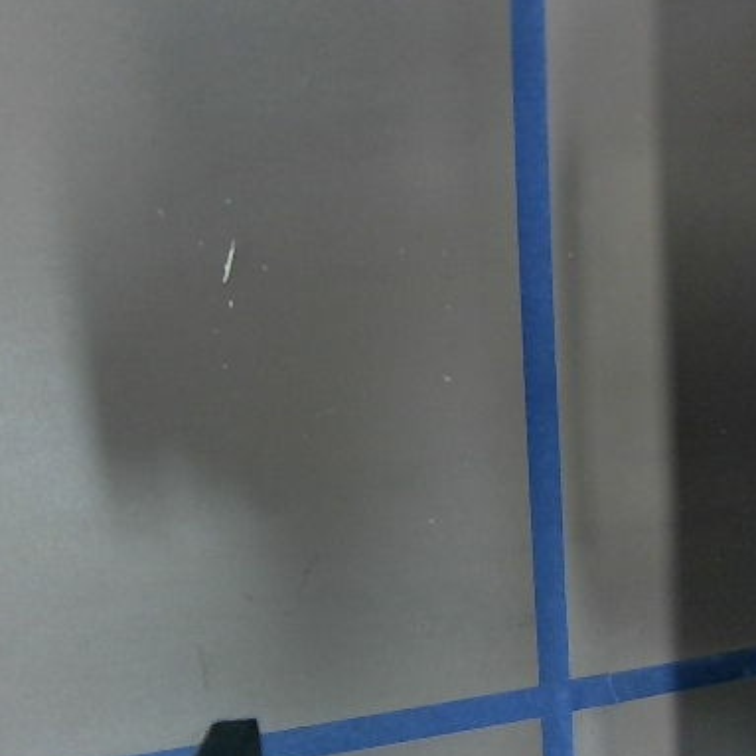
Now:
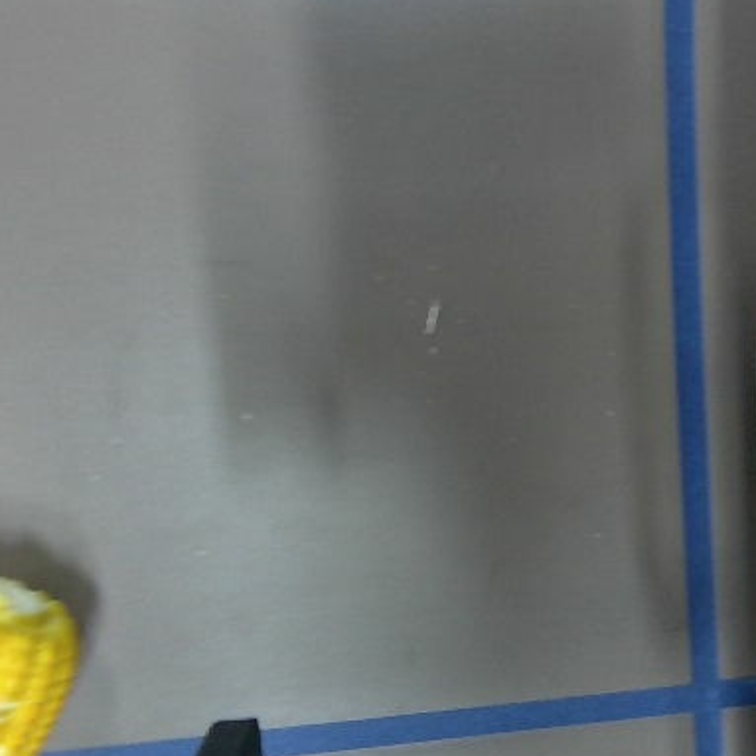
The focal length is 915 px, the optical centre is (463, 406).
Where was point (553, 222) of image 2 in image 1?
[376, 148]
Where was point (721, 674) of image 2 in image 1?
[572, 672]
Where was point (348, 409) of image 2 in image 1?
[120, 375]
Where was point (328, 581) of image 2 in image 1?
[100, 588]
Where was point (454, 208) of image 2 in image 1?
[253, 126]
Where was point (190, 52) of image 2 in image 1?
out of view
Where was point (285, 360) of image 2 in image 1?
[34, 312]
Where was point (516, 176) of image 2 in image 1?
[329, 91]
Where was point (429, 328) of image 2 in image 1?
[226, 275]
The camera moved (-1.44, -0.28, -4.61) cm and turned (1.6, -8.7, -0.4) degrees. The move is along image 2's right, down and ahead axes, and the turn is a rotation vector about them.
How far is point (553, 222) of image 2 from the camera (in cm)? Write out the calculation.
Same point in image 1: (376, 148)
Lens distortion: small
Without the rotation = (376, 148) rotated by (-1.6, 8.7, 0.4) degrees = (517, 176)
Disparity in y = 176 - 222 = -46 px
Pixels from centre = 176 - 406 = -230 px
Depth = (focal length × move down - pixels from centre × move ahead) / disparity = (915 × (-0.28) - (-230) × (-4.61)) / (-46) = (-256.2 - 1060.3) / (-46) = -1316.5 / (-46) = 28.6 cm
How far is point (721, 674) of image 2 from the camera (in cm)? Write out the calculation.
Same point in image 1: (572, 672)
Lens distortion: small
Without the rotation = (572, 672) rotated by (-1.6, 8.7, 0.4) degrees = (716, 710)
Disparity in y = 710 - 674 = 36 px
Pixels from centre = 710 - 406 = 304 px
Depth = (focal length × move down - pixels from centre × move ahead) / disparity = (915 × (-0.28) - 304 × (-4.61)) / 36 = (-256.2 - (-1401.44)) / 36 = 1145.24 / 36 = 31.8 cm
